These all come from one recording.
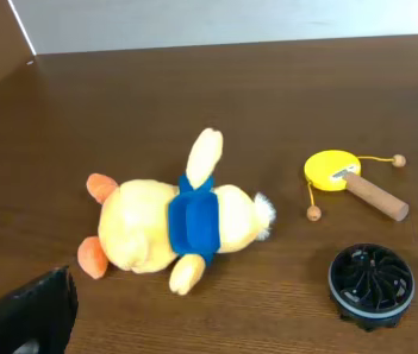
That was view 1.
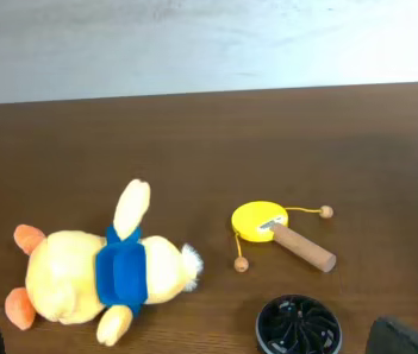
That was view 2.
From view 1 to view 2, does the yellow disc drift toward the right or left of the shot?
Left

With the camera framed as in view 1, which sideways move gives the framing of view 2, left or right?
Right

